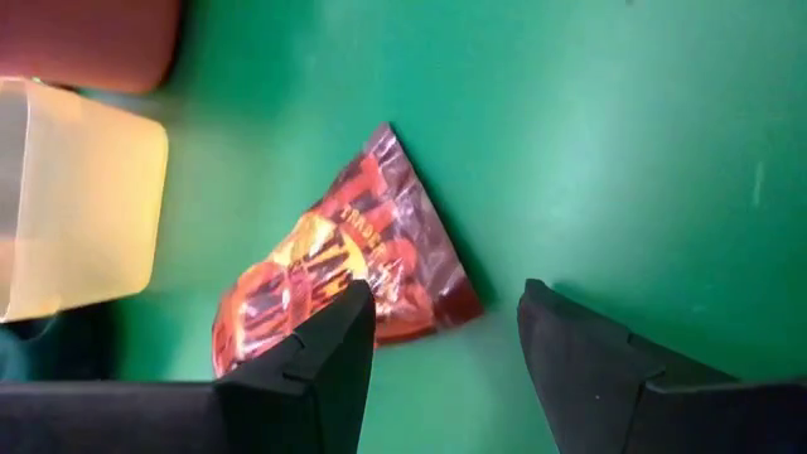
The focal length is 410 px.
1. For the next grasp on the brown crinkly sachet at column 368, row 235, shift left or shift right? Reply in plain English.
The lateral correction needed for the brown crinkly sachet at column 368, row 235 is to the left.
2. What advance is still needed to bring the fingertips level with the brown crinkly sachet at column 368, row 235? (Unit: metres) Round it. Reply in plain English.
Ignoring sideways offset, the brown crinkly sachet at column 368, row 235 is ahead of the fingertips along the approach axis by 0.04 m.
